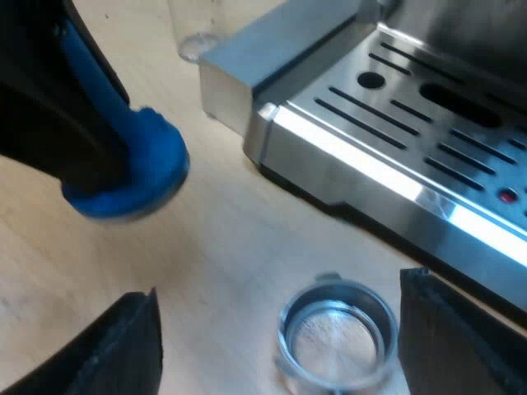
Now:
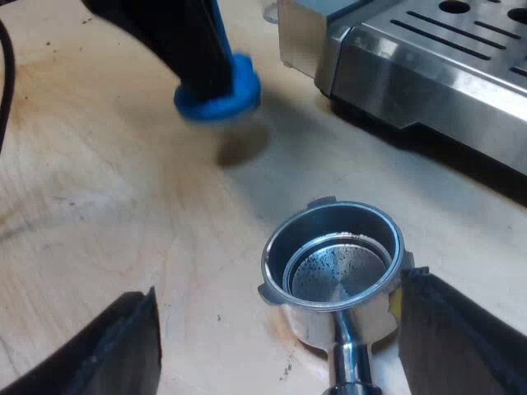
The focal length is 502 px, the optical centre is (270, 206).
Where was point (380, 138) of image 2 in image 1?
[307, 204]
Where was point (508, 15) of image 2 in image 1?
[420, 91]
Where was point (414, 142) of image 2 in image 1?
[339, 208]
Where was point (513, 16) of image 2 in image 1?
[424, 92]
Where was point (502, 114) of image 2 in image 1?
[420, 209]
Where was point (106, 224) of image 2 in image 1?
[48, 327]
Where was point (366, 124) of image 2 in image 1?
[293, 188]
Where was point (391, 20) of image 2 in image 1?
[315, 99]
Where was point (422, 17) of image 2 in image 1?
[343, 95]
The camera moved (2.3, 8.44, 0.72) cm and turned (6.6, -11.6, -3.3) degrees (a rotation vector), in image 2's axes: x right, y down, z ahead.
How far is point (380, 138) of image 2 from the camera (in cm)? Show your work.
Match in image 1: (307, 204)
Lens distortion: small
Corrected for the turn = (307, 204) rotated by (-6.6, 11.6, 3.3) degrees = (411, 268)
Parallax in y = 268 - 138 = 130 px
Pixels from centre = 268 - 206 = 62 px
Depth = (focal length * move down - pixels from centre * move ahead) / parallax = (502 * 8.44 - 62 * 0.72) / 130 = (4236.88 - 44.64) / 130 = 4192.24 / 130 = 32.2 cm
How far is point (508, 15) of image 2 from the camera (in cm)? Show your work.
Match in image 1: (420, 91)
Lens distortion: small
Corrected for the turn = (420, 91) rotated by (-6.6, 11.6, 3.3) degrees = (541, 156)
Parallax in y = 156 - 15 = 141 px
Pixels from centre = 156 - 206 = -50 px
Depth = (focal length * move down - pixels from centre * move ahead) / parallax = (502 * 8.44 - (-50) * 0.72) / 141 = (4236.88 - (-36)) / 141 = 4272.88 / 141 = 30.3 cm
